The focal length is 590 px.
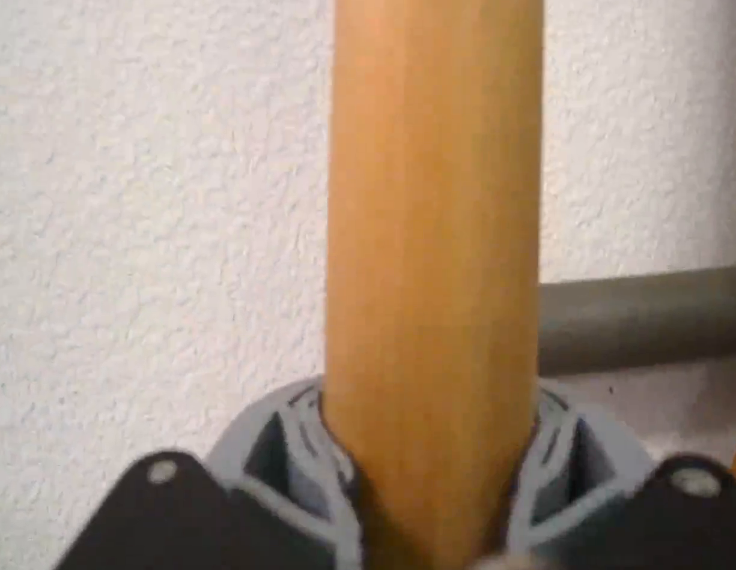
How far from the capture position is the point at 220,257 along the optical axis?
241mm

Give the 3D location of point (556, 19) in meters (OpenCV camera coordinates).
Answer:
(0.077, -0.109, 0.224)

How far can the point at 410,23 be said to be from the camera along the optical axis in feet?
0.245

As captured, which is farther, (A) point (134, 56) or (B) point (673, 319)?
(A) point (134, 56)

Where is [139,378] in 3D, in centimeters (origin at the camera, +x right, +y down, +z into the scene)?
(-9.4, 4.0, 24.9)

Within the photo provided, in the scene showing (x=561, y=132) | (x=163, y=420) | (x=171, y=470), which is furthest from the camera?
(x=163, y=420)

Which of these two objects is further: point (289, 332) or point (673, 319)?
point (289, 332)

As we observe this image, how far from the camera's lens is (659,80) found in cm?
22.6

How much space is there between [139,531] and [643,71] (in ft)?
0.791

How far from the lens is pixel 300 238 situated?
0.785 ft

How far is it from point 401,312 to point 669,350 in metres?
0.157

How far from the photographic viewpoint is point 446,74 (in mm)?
76

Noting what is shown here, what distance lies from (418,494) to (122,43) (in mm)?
220

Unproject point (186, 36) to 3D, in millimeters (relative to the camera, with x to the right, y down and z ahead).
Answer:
(-76, -100, 229)

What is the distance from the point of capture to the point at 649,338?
198 millimetres

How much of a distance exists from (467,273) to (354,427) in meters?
0.030

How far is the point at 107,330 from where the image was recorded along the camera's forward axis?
24.6cm

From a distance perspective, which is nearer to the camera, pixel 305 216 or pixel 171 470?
pixel 171 470

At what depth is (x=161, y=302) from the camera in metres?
0.244

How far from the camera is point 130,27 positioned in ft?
0.752

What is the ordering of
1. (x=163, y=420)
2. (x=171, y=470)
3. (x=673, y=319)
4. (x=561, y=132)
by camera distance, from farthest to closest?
(x=163, y=420) → (x=561, y=132) → (x=673, y=319) → (x=171, y=470)

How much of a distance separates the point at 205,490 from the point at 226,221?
0.560ft

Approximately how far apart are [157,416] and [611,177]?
21.3 centimetres
